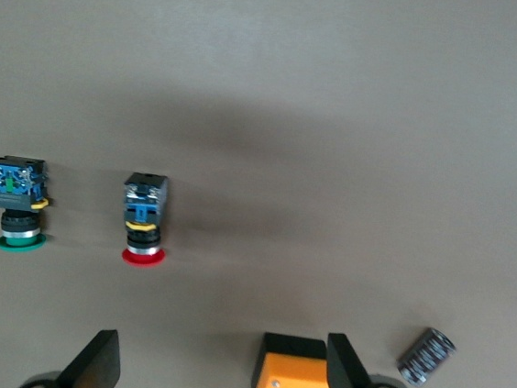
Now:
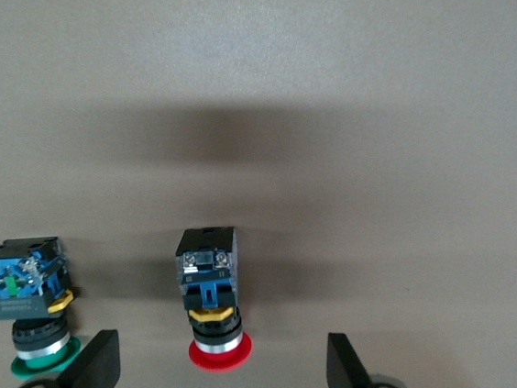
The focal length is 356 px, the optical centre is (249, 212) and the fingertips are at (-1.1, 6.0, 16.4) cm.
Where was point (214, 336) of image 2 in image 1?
[139, 242]
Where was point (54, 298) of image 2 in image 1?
[36, 200]
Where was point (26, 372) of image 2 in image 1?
[5, 246]
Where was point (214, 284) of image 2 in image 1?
[145, 207]
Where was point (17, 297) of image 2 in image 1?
[12, 193]
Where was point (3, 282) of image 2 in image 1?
[4, 181]
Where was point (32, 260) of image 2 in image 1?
[27, 171]
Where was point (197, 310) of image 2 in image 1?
[131, 222]
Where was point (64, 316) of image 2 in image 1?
[39, 216]
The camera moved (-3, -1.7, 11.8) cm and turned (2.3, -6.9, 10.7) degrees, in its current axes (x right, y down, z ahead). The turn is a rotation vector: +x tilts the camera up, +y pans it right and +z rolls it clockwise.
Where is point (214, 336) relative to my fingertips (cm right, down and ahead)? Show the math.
Match in image 1: (139, 242)
Lens distortion: small
Corrected for the turn = (139, 242) rotated by (-2.3, 6.9, -10.7) degrees = (192, 271)
Parallax in y = 271 − 336 = -65 px
Pixels from centre = 271 − 212 = 59 px
Depth = (focal length × move down − pixels from centre × move ahead) ÷ parallax = (356 × (-1.7) − 59 × 11.8) ÷ (-65) = (-605.2 − 696.2) ÷ (-65) = -1301.4 ÷ (-65) = 20.0 cm
Right of the camera = (x − centre x) × depth ÷ focal length = (214 − 249) × 20.0 ÷ 356 = -2.0 cm
Down from the camera = (y − centre y) × depth ÷ focal length = (336 − 212) × 20.0 ÷ 356 = 7.0 cm
From the fingertips = (right, down, depth) − fingertips = (-2.0, 7.0, 20.0) − (-1.1, 6.0, 16.4) = (-0.9, 1.0, 3.6) cm
Would closing now pinch that exact spot? no
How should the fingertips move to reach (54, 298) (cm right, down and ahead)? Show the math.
Match in image 1: (36, 200)
Lens distortion: small
Corrected for the turn = (36, 200) rotated by (-2.3, 6.9, -10.7) degrees = (93, 248)
Parallax in y = 248 − 298 = -50 px
Pixels from centre = 248 − 212 = 36 px
Depth = (focal length × move down − pixels from centre × move ahead) ÷ parallax = (356 × (-1.7) − 36 × 11.8) ÷ (-50) = (-605.2 − 424.8) ÷ (-50) = -1030 ÷ (-50) = 20.6 cm
Right of the camera = (x − centre x) × depth ÷ focal length = (54 − 249) × 20.6 ÷ 356 = -11.3 cm
Down from the camera = (y − centre y) × depth ÷ focal length = (298 − 212) × 20.6 ÷ 356 = 5.0 cm
From the fingertips = (right, down, depth) − fingertips = (-11.3, 5.0, 20.6) − (-1.1, 6.0, 16.4) = (-10.2, -1.0, 4.2) cm
Would closing now pinch that exact spot? no
